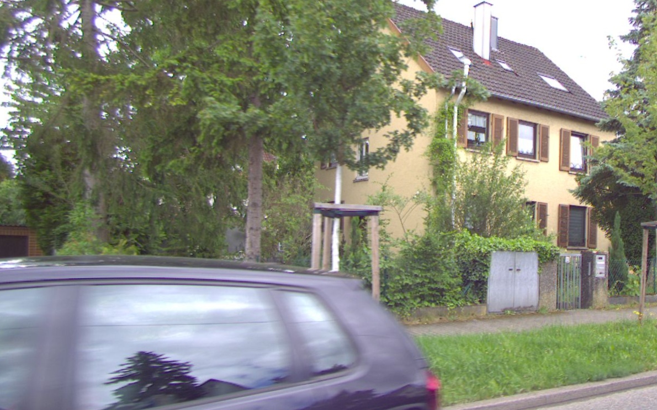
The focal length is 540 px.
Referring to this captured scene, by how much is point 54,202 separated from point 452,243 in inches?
464

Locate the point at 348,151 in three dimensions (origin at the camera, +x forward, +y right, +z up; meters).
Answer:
(5.95, 0.23, 0.56)

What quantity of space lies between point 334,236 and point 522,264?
237 inches

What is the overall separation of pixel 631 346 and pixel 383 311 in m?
4.86

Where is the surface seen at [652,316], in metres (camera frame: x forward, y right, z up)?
(8.73, 5.65, -1.86)

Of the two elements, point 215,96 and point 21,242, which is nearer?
point 215,96

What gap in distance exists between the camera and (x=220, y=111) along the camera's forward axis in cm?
601

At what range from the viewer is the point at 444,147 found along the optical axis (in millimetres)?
16995

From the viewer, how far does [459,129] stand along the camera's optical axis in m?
17.8

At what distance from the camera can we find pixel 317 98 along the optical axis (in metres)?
5.64

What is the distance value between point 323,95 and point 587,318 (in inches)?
227

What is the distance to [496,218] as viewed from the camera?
11.8 m

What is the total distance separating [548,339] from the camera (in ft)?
22.0

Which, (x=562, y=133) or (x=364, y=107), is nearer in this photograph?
(x=364, y=107)

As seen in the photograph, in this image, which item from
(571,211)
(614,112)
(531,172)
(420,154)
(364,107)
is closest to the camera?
(364,107)

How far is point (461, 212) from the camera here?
12.6m

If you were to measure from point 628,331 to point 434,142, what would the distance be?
34.8ft

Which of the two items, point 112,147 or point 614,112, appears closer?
point 614,112

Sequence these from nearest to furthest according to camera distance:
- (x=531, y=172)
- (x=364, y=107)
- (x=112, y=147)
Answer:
(x=364, y=107)
(x=112, y=147)
(x=531, y=172)

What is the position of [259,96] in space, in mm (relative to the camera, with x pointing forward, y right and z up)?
(8078, -953, 1482)

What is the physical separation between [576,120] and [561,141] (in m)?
1.38

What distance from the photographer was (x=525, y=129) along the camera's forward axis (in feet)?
66.8

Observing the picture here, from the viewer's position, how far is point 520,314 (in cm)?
981
